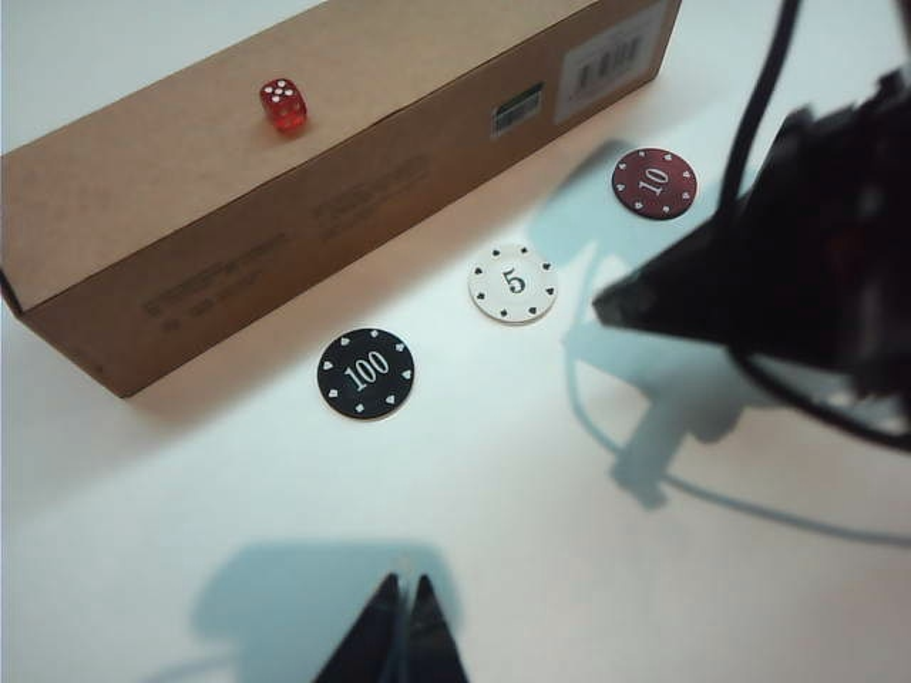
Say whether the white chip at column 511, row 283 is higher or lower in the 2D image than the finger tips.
higher
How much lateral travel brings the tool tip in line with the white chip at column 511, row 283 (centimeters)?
right: 2.6cm
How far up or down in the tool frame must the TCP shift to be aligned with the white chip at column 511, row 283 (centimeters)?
down: 3.2cm
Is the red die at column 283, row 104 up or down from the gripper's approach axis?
up
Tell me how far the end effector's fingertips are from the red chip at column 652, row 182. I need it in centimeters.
25.3cm
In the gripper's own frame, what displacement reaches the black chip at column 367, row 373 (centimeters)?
left: 3.2cm, then down: 5.6cm, then forward: 15.4cm
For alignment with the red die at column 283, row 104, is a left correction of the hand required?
yep
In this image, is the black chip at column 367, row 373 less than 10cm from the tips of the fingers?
nope
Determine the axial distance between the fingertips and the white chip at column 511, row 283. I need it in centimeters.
19.0cm
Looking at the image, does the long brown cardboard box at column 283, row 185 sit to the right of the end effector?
nope
